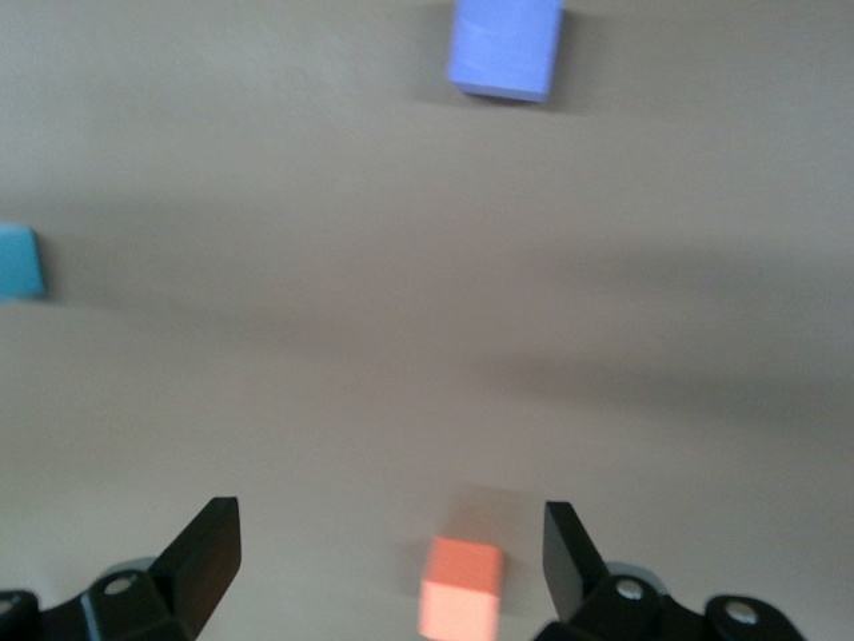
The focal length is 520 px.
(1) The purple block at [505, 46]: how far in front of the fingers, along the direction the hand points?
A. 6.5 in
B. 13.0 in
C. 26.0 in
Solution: A
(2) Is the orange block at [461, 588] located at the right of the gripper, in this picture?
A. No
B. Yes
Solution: B
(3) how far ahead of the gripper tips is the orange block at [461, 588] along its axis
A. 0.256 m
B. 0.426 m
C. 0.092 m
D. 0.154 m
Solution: A
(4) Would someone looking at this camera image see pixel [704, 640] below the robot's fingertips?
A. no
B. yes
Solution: B
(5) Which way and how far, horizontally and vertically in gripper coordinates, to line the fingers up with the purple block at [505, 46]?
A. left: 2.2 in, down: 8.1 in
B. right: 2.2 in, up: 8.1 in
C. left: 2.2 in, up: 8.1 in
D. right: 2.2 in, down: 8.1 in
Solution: B
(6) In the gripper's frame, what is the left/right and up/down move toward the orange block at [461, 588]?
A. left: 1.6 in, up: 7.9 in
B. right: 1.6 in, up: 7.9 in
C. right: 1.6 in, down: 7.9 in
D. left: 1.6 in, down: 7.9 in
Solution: C
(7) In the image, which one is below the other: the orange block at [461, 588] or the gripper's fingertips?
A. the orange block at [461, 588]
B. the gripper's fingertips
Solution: A
